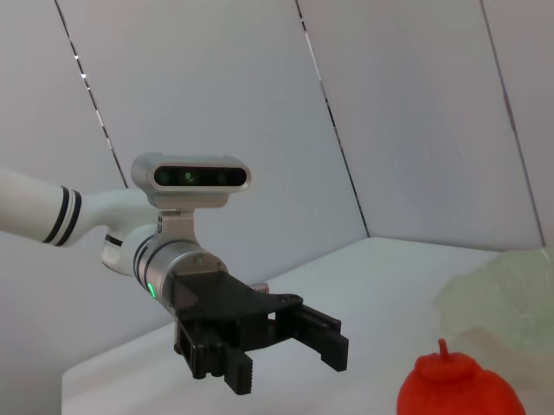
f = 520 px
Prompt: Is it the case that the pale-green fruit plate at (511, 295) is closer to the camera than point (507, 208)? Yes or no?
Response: Yes

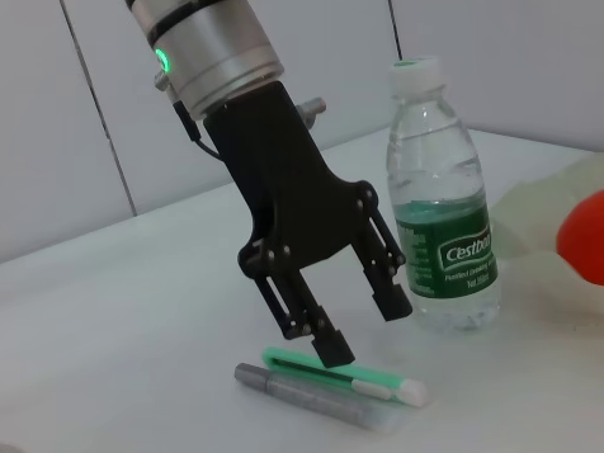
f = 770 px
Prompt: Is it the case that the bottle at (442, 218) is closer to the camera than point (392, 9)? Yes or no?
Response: Yes

